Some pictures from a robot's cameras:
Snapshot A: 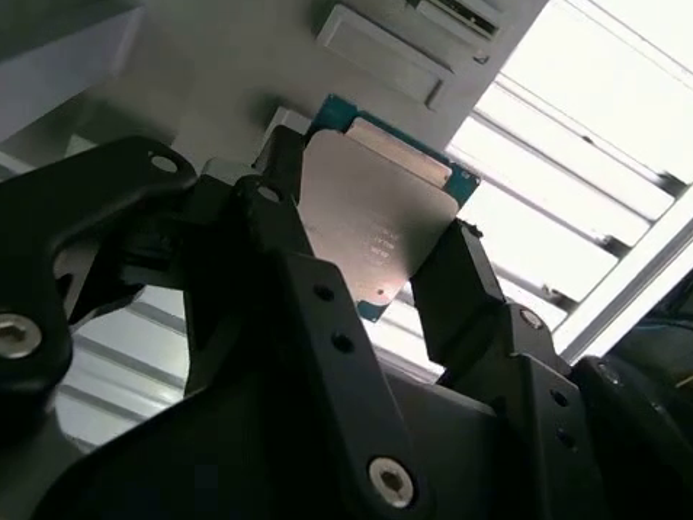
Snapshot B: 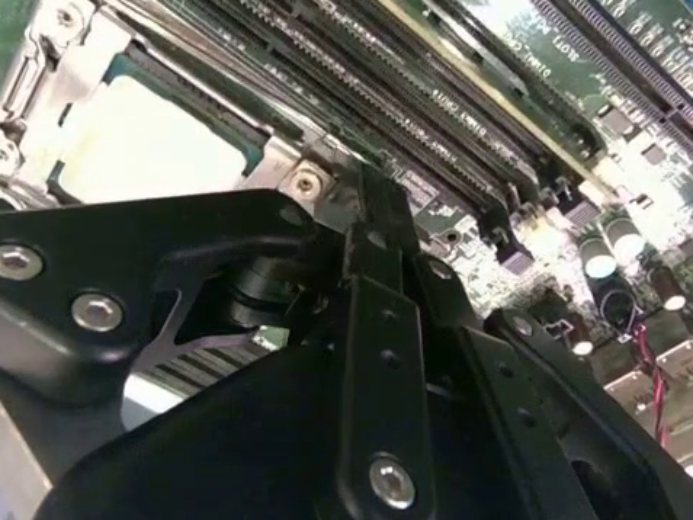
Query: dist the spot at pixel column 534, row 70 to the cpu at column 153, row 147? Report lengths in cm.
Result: 9.8
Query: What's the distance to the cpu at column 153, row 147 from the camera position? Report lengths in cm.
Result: 14.8
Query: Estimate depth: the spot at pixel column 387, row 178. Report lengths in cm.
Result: 15.8
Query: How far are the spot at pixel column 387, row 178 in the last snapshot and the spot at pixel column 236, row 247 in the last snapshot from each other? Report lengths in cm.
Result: 6.9
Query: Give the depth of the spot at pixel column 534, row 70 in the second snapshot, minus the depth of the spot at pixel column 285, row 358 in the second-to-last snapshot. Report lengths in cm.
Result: 6.0
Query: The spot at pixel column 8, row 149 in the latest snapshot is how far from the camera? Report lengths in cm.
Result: 15.3
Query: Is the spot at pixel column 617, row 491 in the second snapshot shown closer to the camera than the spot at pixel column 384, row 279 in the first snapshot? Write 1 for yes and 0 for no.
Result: 1
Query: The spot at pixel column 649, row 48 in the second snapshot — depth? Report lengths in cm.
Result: 13.2
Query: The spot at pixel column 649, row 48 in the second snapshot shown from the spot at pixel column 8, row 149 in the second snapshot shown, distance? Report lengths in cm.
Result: 16.6
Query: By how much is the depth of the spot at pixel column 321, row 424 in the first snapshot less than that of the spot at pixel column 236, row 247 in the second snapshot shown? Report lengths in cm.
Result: 3.5
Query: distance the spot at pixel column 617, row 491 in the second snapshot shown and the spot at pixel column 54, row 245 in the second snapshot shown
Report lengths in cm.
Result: 9.2
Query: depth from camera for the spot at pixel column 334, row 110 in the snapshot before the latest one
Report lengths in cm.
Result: 13.4
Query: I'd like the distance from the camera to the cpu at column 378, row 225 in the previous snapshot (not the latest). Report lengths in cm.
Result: 14.6
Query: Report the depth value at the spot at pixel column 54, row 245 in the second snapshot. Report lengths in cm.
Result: 7.6
